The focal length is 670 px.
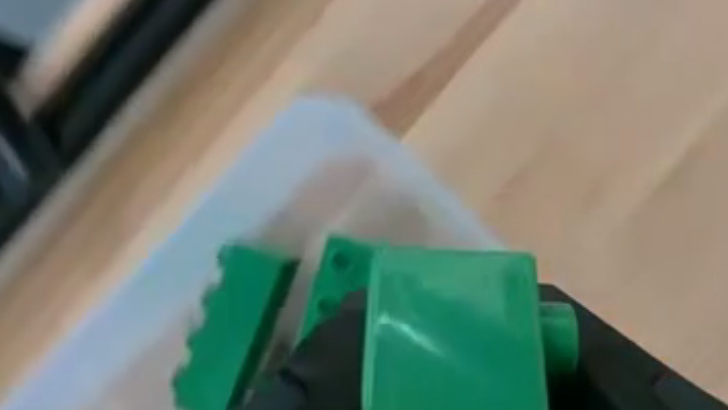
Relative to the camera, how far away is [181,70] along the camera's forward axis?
0.28 metres

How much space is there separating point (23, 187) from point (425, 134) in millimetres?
158

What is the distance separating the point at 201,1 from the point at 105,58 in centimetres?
4.5

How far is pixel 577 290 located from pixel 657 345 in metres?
0.04

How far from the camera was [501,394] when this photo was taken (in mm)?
65

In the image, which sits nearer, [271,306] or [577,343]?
[577,343]

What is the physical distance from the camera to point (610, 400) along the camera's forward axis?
7.3cm

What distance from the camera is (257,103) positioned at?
0.903 feet

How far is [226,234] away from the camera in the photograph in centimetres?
24.4

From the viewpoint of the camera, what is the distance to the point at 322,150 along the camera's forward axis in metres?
0.27

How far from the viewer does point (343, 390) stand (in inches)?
2.87

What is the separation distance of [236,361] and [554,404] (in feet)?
0.56

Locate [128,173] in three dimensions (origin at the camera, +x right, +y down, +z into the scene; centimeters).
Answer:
(-9.7, -1.3, 28.0)

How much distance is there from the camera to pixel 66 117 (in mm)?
271

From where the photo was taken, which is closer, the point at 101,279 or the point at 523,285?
the point at 523,285

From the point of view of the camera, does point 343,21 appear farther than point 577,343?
Yes

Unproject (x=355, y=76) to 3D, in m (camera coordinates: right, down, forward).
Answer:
(-0.003, -0.052, 0.271)

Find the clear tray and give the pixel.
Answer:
(144, 335)
